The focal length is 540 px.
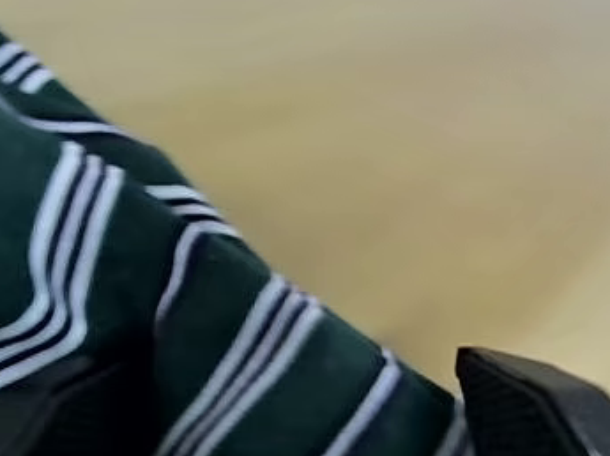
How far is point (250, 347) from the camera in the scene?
0.309ft

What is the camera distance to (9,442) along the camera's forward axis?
58 millimetres

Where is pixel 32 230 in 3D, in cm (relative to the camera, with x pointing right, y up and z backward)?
(-5.1, 0.0, -9.8)

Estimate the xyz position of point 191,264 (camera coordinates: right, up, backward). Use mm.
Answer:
(-21, -7, -99)

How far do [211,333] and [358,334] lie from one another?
0.092ft

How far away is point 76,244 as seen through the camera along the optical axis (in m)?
0.097

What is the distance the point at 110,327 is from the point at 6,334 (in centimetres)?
1.8

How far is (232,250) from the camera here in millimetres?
103

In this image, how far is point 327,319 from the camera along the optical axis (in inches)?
3.97

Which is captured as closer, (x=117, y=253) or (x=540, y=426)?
(x=540, y=426)

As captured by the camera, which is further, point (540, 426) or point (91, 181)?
point (91, 181)

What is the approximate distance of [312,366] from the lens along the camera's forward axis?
0.094 meters

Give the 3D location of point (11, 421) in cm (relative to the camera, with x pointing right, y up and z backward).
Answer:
(-3.7, -2.4, -6.1)

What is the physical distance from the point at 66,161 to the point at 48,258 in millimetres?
21

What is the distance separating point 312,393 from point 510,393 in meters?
0.032

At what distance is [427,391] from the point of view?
99mm

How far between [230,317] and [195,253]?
0.014m

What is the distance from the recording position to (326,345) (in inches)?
3.83

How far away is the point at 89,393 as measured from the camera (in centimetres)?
7.0
